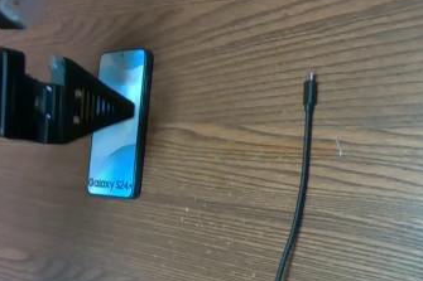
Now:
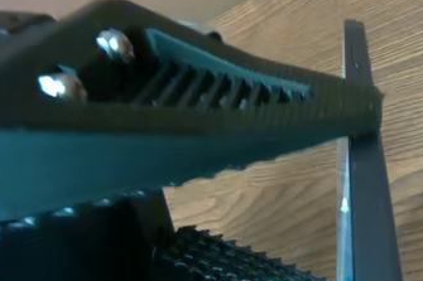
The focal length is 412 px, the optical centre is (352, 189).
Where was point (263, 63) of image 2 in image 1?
moved
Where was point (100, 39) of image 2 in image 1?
out of view
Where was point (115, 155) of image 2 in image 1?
out of view
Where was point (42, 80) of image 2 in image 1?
out of view
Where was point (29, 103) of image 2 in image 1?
moved
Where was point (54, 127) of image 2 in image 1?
out of view
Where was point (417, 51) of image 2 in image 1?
out of view
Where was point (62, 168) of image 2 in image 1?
out of view
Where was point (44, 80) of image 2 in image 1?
out of view
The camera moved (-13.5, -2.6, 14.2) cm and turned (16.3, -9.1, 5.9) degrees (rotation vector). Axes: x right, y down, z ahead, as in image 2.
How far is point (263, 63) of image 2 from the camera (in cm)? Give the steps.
Match in image 1: it moved, so can't triangulate
Depth by eye ≈ 10.1 cm
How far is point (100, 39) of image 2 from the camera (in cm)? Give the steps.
Match in image 1: out of view, so can't triangulate
Depth by eye ≈ 9.0 cm
